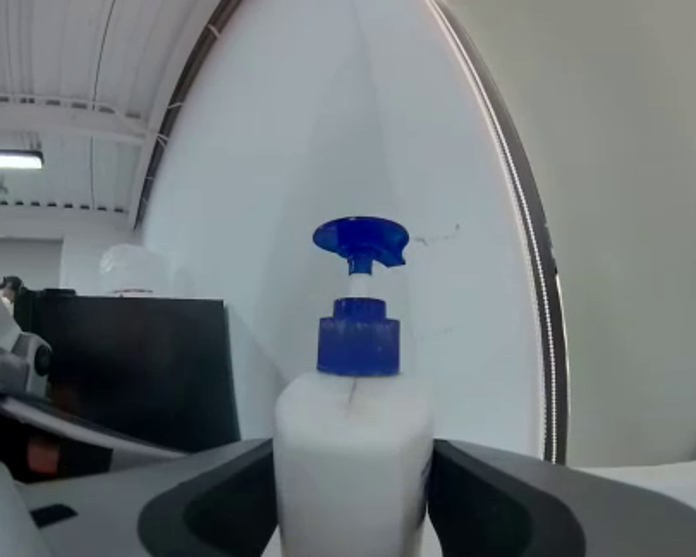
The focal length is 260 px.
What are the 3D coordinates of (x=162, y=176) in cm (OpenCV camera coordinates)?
(-143.7, -81.9, 175.8)

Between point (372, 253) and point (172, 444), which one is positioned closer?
point (372, 253)

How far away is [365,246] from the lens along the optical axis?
9.2cm

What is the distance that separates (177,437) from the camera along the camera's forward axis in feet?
1.268

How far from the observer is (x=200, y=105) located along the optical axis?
105.5cm

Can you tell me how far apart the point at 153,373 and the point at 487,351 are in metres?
0.518

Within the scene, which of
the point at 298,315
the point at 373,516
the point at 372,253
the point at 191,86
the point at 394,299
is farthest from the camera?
the point at 191,86

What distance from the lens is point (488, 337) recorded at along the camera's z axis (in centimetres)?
18.1

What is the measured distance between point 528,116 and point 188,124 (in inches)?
61.78

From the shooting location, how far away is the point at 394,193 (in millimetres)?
254

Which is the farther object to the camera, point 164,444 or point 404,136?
point 164,444

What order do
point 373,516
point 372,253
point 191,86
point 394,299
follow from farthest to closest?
point 191,86, point 394,299, point 372,253, point 373,516

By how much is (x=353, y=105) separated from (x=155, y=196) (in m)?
2.365

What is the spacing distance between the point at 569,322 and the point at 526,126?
0.920 ft

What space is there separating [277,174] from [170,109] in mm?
2120

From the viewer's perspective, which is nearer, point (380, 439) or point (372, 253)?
point (380, 439)

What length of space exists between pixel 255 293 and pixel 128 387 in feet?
0.933

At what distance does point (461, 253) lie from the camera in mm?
202

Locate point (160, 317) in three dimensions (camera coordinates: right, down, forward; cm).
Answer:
(-34.9, 6.5, 42.5)

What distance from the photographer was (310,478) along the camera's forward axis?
2.47 inches

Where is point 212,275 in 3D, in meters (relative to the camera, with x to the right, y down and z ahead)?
(-0.337, -0.011, 0.612)

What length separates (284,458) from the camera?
67 millimetres

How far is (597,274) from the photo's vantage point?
23.7 cm
